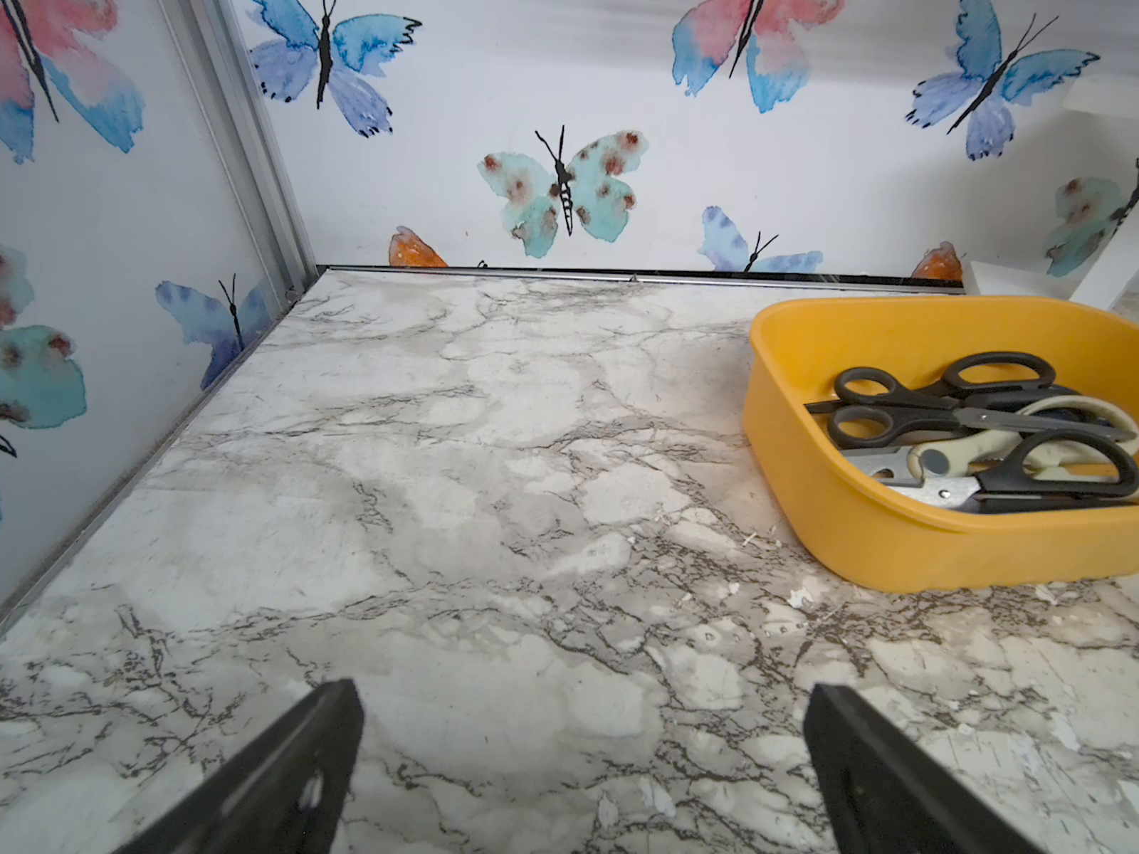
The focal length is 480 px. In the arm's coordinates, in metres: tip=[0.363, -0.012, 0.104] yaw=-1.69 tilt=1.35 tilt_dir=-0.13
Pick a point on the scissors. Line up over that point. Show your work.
Scissors: pixel (1004, 396)
Going straight down, the gripper lands at: (571, 842)
Gap right in the image ≈ 0.255 m
Gap up in the image ≈ 0.193 m
Image right, in the arm's axes = (cos(yaw), sin(yaw)) = (cos(-1.69), sin(-1.69)) = (-0.119, -0.993)
Image up, in the arm's axes = (-sin(yaw), cos(yaw)) = (0.993, -0.119)
Move = gap right · image right + gap up · image up = 0.255 · (-0.119, -0.993) + 0.193 · (0.993, -0.119) = (0.161, -0.276) m
Goal = tip + move = (0.363, -0.012) + (0.161, -0.276) = (0.524, -0.288) m
Length of the move = √(0.161² + (-0.276)²) = 0.320 m
Lined up before the move (within 0.02 m)? 0.320 ≥ 0.02, so no
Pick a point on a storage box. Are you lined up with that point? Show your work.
Storage box: pixel (905, 546)
Going straight down, the gripper lands at: (571, 842)
Gap right in the image ≈ 0.134 m
Gap up in the image ≈ 0.083 m
Image right, in the arm's axes = (cos(yaw), sin(yaw)) = (cos(-1.69), sin(-1.69)) = (-0.119, -0.993)
Image up, in the arm's axes = (-sin(yaw), cos(yaw)) = (0.993, -0.119)
Move = gap right · image right + gap up · image up = 0.134 · (-0.119, -0.993) + 0.083 · (0.993, -0.119) = (0.066, -0.143) m
Goal = tip + move = (0.363, -0.012) + (0.066, -0.143) = (0.429, -0.155) m
Length of the move = √(0.066² + (-0.143)²) = 0.157 m
Lined up (within 0.02 m)? 0.157 ≥ 0.02, so no
